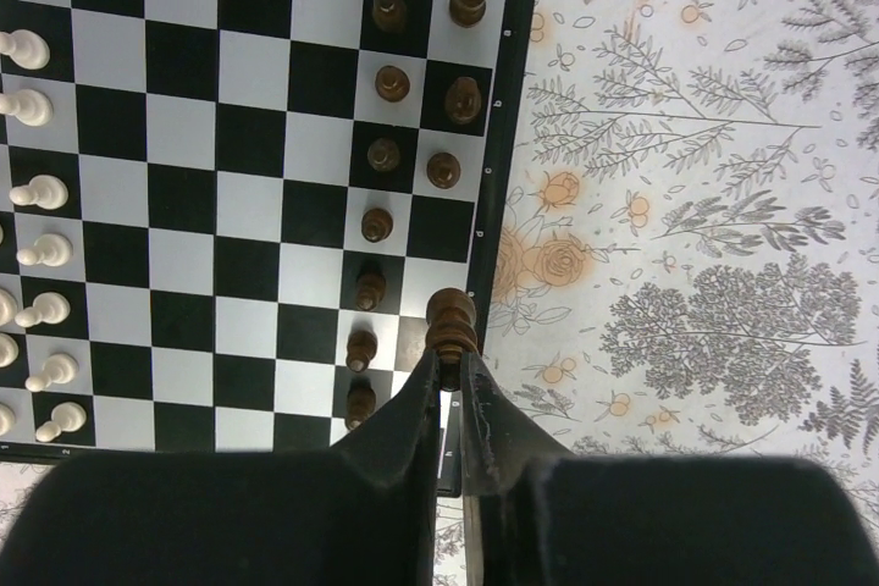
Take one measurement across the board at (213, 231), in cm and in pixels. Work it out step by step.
Real span: about 24.3 cm
Edge pixels: (4, 231), (498, 231)
Apparent span = 498 - 4 = 494 px
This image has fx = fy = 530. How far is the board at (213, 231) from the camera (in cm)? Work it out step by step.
Depth = focal length * real span / apparent span = 530 * 24.3 / 494 = 26.1 cm
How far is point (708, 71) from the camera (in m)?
0.269
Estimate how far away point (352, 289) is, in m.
0.273
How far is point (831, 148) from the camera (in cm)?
28.2
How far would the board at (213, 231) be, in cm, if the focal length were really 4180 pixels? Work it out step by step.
Depth = focal length * real span / apparent span = 4180 * 24.3 / 494 = 205.6 cm
